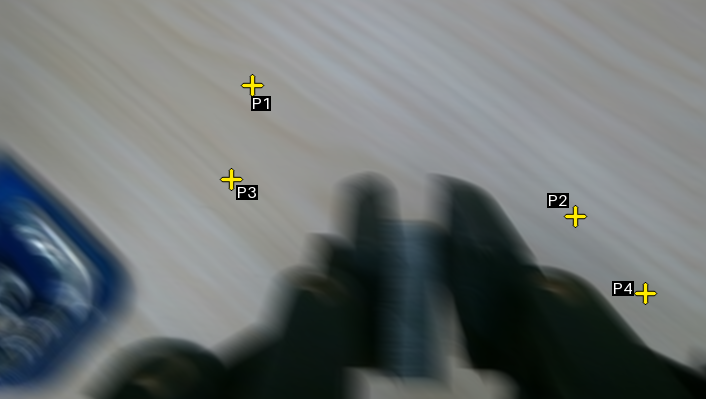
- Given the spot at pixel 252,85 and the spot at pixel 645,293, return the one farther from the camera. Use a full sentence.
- Of the spot at pixel 252,85 and the spot at pixel 645,293, the more distant from the viewpoint is the spot at pixel 252,85.
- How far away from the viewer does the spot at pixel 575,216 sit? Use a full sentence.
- The estimated depth of the spot at pixel 575,216 from the camera is 16.2 centimeters.
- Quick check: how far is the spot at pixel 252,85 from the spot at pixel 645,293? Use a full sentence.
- A string stretched from the spot at pixel 252,85 to the spot at pixel 645,293 would measure 17.1 centimeters.
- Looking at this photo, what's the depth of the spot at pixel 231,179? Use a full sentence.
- The distance from the camera to the spot at pixel 231,179 is 18.2 centimeters.
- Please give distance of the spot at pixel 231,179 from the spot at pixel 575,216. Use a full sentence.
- Taking depth into account, the spot at pixel 231,179 and the spot at pixel 575,216 are 13.3 centimeters apart.
